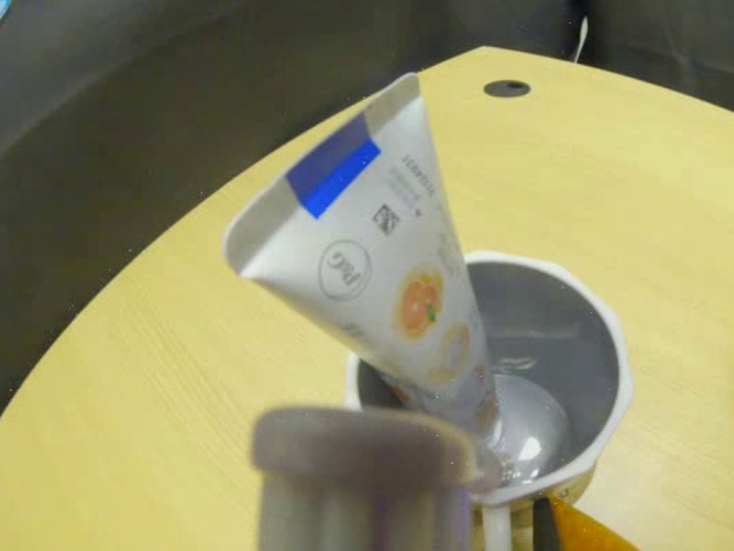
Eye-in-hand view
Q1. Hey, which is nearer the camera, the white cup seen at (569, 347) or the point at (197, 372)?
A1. the white cup seen at (569, 347)

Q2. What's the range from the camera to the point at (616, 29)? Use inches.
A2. approximately 23.3 inches

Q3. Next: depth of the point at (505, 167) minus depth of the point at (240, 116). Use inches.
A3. approximately -4.7 inches

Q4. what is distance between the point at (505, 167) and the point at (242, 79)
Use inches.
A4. approximately 13.0 inches

